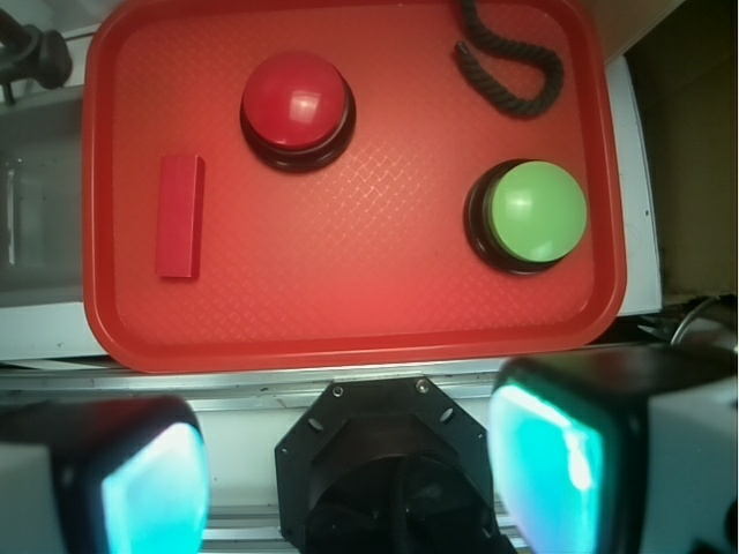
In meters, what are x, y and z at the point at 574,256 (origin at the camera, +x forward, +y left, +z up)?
(0.294, -0.176, 0.020)

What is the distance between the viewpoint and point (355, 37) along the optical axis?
295 mm

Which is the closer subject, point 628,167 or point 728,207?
point 728,207

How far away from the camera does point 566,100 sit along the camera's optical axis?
0.957 feet

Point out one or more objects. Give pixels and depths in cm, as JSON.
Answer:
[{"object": "red button", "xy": [295, 102], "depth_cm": 25.2}, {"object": "red tray", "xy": [346, 264], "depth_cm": 28.9}]

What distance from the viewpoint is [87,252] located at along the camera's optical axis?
0.274 metres

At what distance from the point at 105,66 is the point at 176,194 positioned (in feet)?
0.427

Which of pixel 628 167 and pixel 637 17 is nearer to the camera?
pixel 637 17

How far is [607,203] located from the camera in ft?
0.925

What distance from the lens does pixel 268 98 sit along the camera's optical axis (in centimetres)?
25.4

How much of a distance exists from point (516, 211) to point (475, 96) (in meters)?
0.106

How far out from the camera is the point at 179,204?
0.277 metres

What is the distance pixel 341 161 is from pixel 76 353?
0.253 m

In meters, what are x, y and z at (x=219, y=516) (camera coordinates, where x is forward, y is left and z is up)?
(0.279, 0.100, -0.178)

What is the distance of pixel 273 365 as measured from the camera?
0.902ft

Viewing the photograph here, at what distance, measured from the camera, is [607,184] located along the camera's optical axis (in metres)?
0.280

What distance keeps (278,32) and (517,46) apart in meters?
0.189
